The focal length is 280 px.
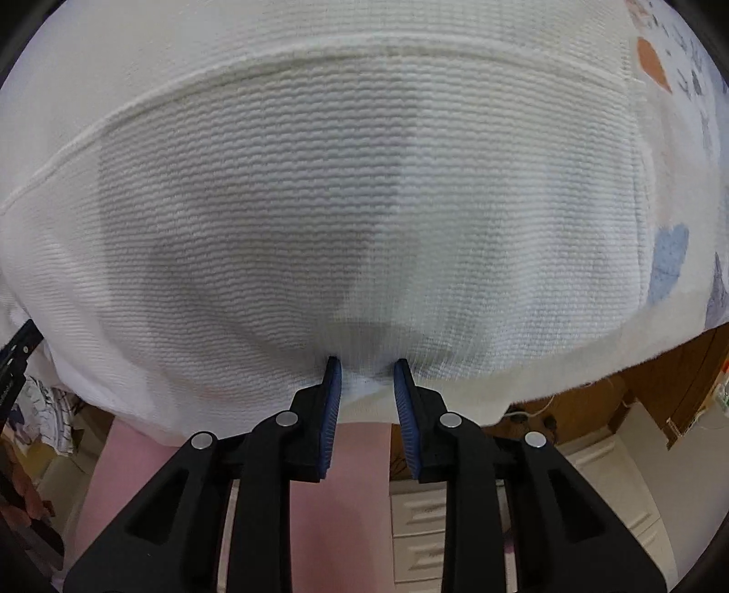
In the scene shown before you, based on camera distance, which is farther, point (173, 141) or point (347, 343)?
point (347, 343)

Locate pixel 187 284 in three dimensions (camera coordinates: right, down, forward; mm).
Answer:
(-69, -5, 95)

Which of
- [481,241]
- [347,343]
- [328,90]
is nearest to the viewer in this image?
[328,90]

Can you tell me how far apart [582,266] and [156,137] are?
0.557ft

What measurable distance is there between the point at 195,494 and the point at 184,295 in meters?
0.077

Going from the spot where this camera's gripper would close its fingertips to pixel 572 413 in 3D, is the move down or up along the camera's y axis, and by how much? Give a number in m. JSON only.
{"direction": "down", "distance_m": 0.516}

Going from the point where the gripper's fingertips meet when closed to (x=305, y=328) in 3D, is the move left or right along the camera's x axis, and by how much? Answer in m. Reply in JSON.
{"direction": "left", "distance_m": 0.024}

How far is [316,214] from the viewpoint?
83mm

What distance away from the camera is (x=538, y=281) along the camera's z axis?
0.314 feet

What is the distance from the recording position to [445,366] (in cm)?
11.9

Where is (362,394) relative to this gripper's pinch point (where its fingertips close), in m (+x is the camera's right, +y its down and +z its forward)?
(-0.002, 0.010, 0.000)

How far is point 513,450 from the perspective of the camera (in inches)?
2.67

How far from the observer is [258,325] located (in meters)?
0.106

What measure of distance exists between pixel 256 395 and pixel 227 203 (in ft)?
0.302

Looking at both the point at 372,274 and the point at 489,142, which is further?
the point at 372,274

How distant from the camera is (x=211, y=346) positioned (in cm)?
11.2

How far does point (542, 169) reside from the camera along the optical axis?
7.5 cm

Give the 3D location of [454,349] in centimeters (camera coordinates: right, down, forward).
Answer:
(3.7, 2.2, 11.3)

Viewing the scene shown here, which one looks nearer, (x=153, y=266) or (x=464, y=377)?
(x=153, y=266)

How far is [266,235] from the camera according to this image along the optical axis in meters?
0.086

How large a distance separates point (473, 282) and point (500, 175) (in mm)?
39

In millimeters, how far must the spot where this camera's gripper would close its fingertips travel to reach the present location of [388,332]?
32

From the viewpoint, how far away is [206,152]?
71 millimetres

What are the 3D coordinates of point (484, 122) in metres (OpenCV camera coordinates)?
(0.036, -0.052, 0.068)

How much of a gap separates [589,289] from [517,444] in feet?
0.248

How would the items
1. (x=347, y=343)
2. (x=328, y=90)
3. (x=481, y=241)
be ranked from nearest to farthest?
(x=328, y=90) → (x=481, y=241) → (x=347, y=343)
